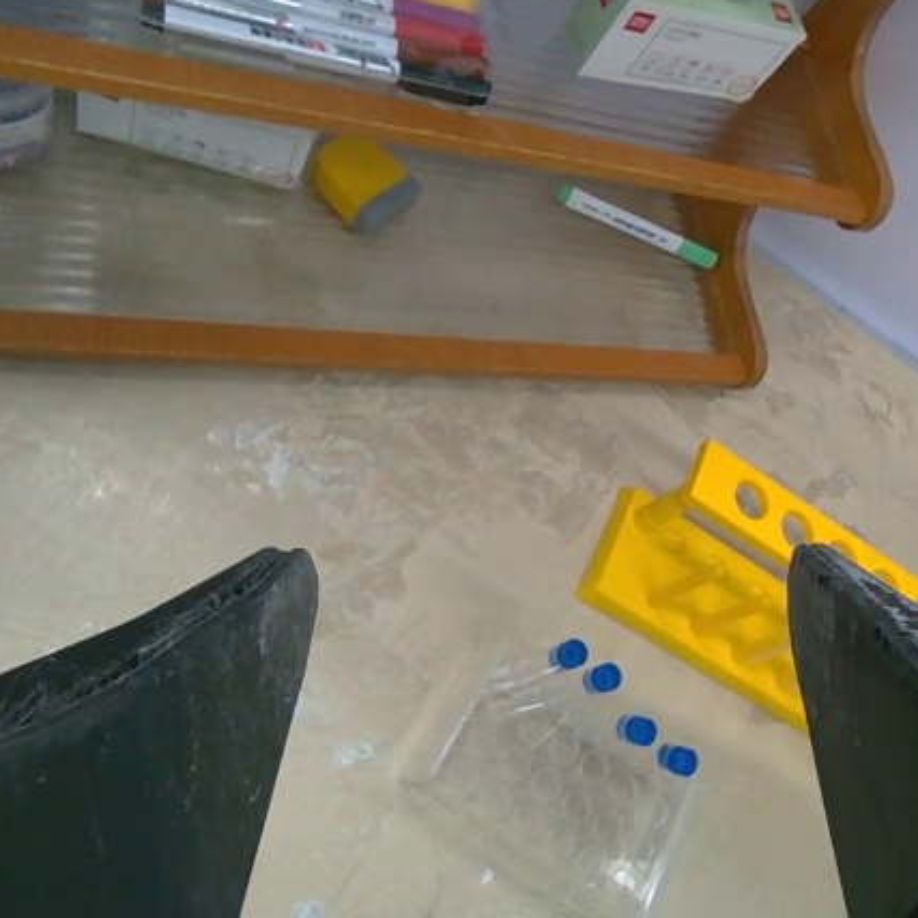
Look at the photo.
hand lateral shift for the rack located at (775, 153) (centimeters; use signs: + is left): -11.1
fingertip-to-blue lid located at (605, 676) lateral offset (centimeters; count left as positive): -1.2
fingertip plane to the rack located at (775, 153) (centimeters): 38.7
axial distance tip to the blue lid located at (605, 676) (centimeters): 14.2
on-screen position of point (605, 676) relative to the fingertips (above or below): below
